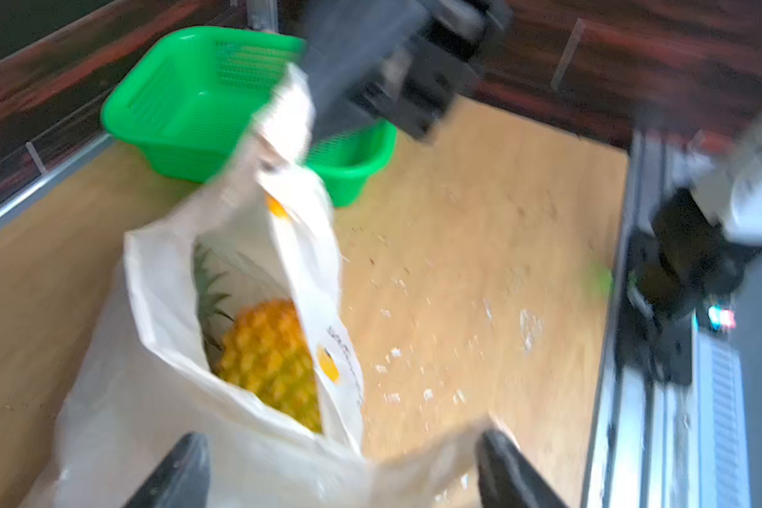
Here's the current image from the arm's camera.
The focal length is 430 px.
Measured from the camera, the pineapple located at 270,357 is 335 millimeters away.
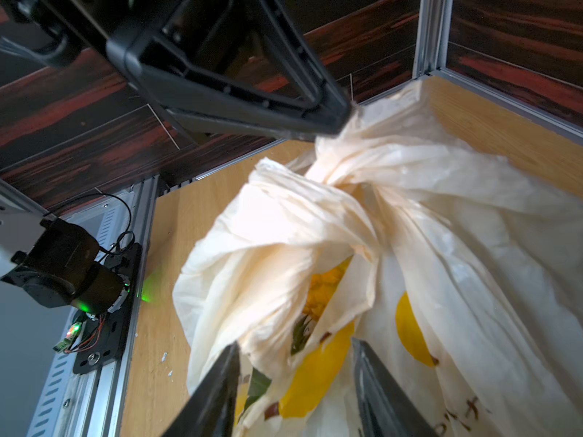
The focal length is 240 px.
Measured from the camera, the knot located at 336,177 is 89 millimeters away.
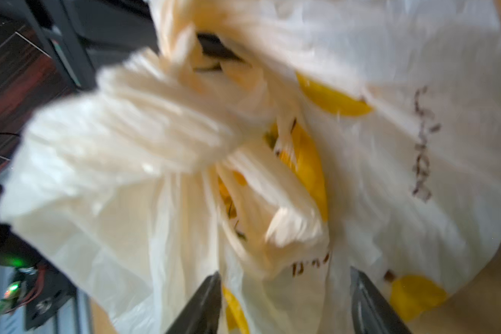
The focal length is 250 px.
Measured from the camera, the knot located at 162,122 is 68 millimeters away.
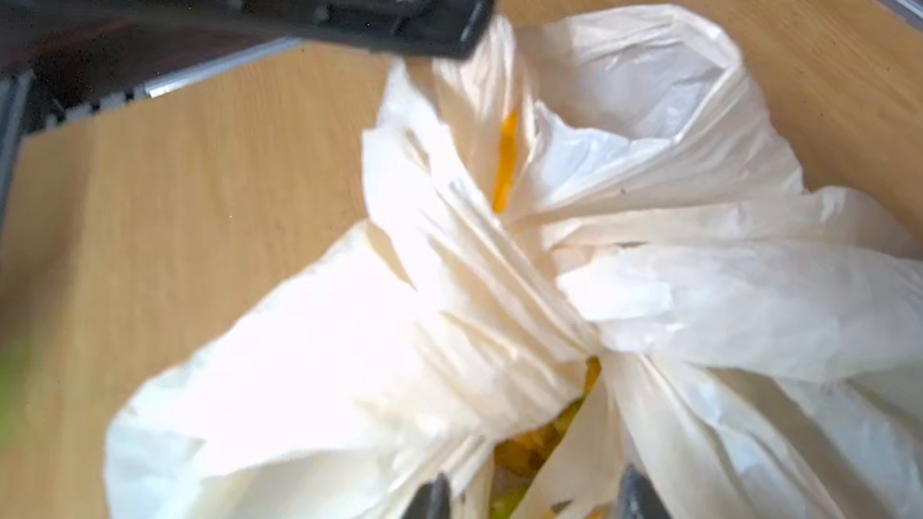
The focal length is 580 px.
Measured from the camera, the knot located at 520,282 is 120 millimeters away.
